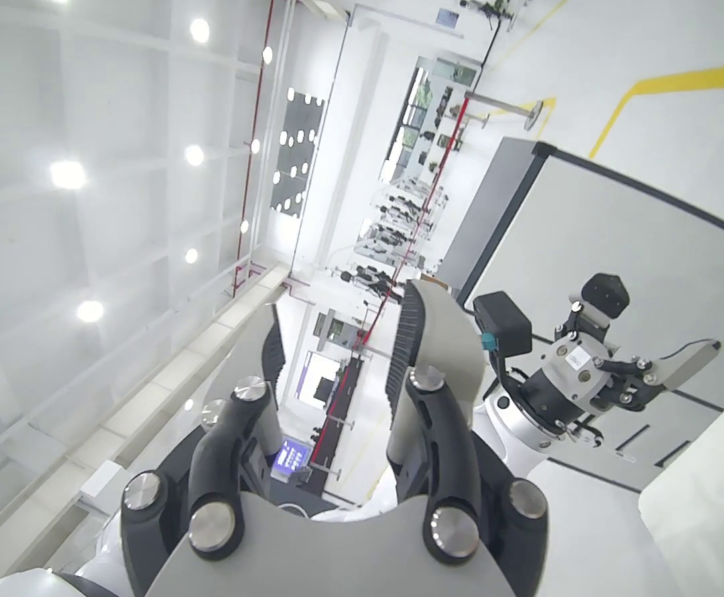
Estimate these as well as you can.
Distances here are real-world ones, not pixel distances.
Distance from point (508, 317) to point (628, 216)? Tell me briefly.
Approximately 19.5 in.

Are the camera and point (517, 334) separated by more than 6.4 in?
yes

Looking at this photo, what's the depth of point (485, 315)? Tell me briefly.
It's roughly 12.9 in from the lens.

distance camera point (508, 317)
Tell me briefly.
It's roughly 12.3 in from the lens.

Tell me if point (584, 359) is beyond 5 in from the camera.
yes

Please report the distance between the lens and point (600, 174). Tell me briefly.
23.2 in or so.

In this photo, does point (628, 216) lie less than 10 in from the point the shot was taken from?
no

